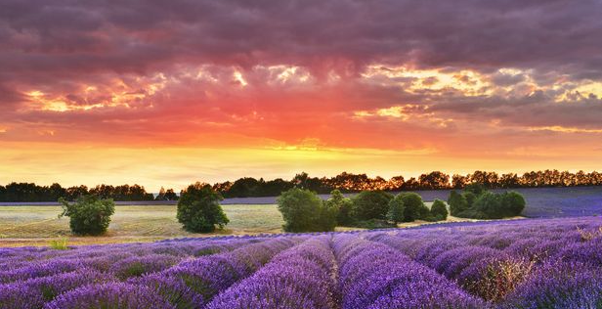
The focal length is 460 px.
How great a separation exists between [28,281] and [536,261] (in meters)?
6.35

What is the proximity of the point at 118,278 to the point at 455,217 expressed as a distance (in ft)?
213

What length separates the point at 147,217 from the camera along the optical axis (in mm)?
58522

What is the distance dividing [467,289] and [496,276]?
49 centimetres

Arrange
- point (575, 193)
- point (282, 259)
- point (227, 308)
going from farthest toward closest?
1. point (575, 193)
2. point (282, 259)
3. point (227, 308)

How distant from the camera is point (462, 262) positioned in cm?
636

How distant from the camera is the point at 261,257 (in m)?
9.98

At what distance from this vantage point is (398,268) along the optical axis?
5364 mm

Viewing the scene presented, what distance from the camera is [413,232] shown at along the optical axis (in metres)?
20.4

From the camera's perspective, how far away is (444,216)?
5976cm

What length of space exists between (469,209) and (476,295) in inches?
2599

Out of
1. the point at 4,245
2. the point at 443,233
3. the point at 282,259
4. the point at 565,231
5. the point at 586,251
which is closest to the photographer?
the point at 586,251

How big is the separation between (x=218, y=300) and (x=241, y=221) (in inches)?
2041

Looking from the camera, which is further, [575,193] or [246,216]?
[575,193]

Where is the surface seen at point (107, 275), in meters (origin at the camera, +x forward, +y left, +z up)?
(6.39, 2.69, -1.67)

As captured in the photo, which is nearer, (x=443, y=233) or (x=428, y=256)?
(x=428, y=256)

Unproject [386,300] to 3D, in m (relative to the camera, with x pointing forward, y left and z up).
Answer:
(3.60, -0.67, -1.14)

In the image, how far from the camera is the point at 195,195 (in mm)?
49561

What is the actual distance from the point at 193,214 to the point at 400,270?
1765 inches

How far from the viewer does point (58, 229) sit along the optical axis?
4731cm

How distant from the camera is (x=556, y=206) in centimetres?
6418

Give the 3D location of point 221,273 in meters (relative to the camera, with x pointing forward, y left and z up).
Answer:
(6.96, 1.20, -1.79)

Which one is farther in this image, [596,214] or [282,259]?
[596,214]
